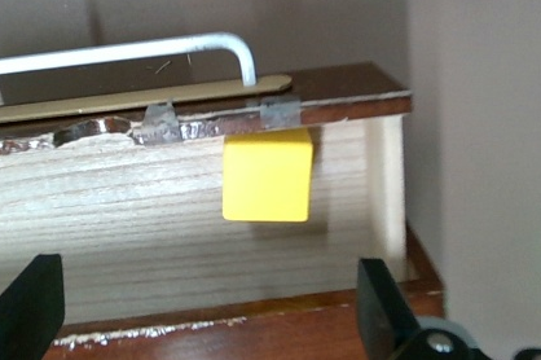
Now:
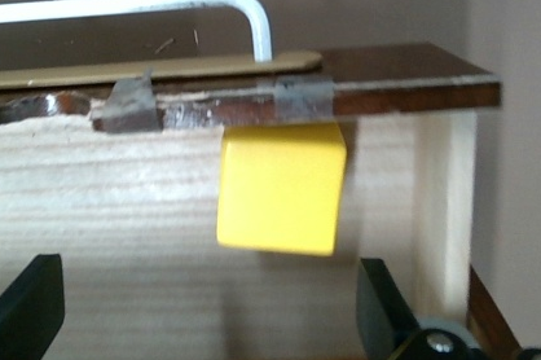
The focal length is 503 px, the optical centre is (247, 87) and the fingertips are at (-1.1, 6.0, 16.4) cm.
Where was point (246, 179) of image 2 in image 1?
[242, 173]
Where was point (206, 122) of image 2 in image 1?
[214, 134]
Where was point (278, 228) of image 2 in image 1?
[268, 206]
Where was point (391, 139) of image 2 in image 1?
[347, 135]
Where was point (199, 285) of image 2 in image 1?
[207, 257]
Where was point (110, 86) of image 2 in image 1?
[142, 110]
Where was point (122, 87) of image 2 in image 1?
[152, 111]
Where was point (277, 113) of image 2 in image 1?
[263, 124]
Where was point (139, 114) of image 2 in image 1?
[167, 131]
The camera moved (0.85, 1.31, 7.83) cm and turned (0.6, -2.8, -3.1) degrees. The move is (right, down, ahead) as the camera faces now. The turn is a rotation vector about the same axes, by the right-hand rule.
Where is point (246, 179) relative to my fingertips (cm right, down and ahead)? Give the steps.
In image 1: (242, 173)
Lens distortion: small
Corrected for the turn = (242, 173) rotated by (-0.6, 2.8, 3.1) degrees = (262, 179)
Shift in x = 262 - 246 = 16 px
Pixels from centre = 262 - 247 = 15 px
Depth = (focal length * move right - pixels from centre * move ahead) / shift = (503 * 0.85 - 15 * 7.83) / 16 = (427.55 - 117.45) / 16 = 310.1 / 16 = 19.4 cm
Right of the camera = (x - centre x) * depth / focal length = (246 - 247) * 19.4 / 503 = 0.0 cm
Down from the camera = (y - centre y) * depth / focal length = (179 - 87) * 19.4 / 503 = 3.5 cm
From the fingertips = (right, down, depth) - fingertips = (0.0, 3.5, 19.4) - (-1.1, 6.0, 16.4) = (1.1, -2.5, 3.0) cm
Between the fingers? no
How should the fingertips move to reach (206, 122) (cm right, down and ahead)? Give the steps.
In image 1: (214, 134)
Lens distortion: small
Corrected for the turn = (214, 134) rotated by (-0.6, 2.8, 3.1) degrees = (236, 138)
Shift in x = 236 - 206 = 30 px
Pixels from centre = 236 - 247 = -11 px
Depth = (focal length * move right - pixels from centre * move ahead) / shift = (503 * 0.85 - (-11) * 7.83) / 30 = (427.55 - (-86.13)) / 30 = 513.68 / 30 = 17.1 cm
Right of the camera = (x - centre x) * depth / focal length = (206 - 247) * 17.1 / 503 = -1.4 cm
Down from the camera = (y - centre y) * depth / focal length = (122 - 87) * 17.1 / 503 = 1.2 cm
From the fingertips = (right, down, depth) - fingertips = (-1.4, 1.2, 17.1) - (-1.1, 6.0, 16.4) = (-0.3, -4.8, 0.7) cm
Between the fingers? no
